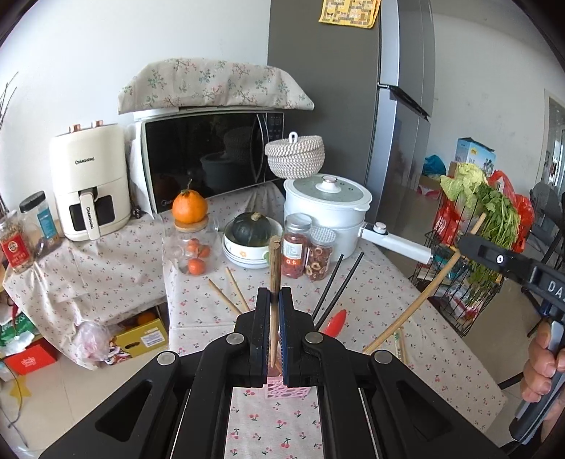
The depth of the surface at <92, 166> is 14.8 inches.
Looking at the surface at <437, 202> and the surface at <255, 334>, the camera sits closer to the surface at <255, 334>.
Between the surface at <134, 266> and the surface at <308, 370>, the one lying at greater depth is the surface at <134, 266>.
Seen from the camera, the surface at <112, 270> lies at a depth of 19.0 inches.
